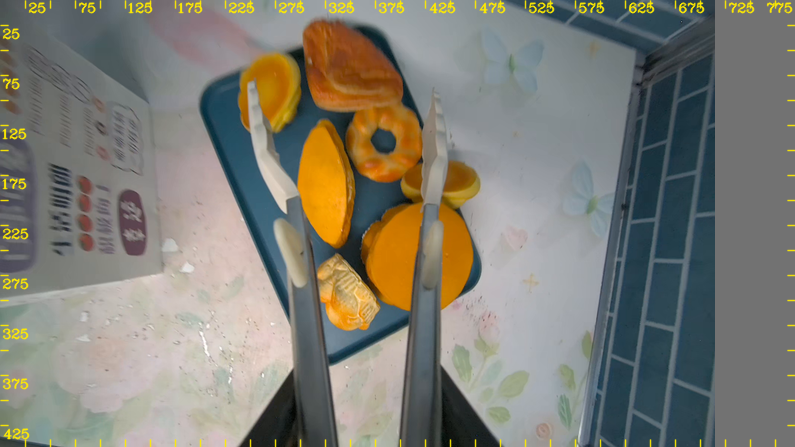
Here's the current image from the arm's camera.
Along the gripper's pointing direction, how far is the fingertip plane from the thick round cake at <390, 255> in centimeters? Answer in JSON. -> {"estimate_cm": 16.1}
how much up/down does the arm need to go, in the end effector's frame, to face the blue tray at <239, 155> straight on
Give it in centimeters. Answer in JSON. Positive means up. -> {"up_cm": 2.4}
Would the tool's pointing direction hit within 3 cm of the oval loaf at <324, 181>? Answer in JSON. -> {"estimate": false}
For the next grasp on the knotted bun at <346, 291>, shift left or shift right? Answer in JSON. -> {"estimate": "left"}
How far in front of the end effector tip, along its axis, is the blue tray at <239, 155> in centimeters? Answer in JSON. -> {"estimate_cm": 28.5}
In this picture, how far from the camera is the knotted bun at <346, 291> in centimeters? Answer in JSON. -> {"estimate_cm": 26.2}
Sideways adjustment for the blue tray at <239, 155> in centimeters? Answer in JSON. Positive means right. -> {"right_cm": -16.2}
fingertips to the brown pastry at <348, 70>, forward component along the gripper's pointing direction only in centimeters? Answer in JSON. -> {"estimate_cm": 28.5}
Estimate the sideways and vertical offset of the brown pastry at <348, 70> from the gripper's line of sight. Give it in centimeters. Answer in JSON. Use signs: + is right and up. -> {"right_cm": -1.3, "up_cm": 11.6}
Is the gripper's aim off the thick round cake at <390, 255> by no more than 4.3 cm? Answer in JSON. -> {"estimate": false}
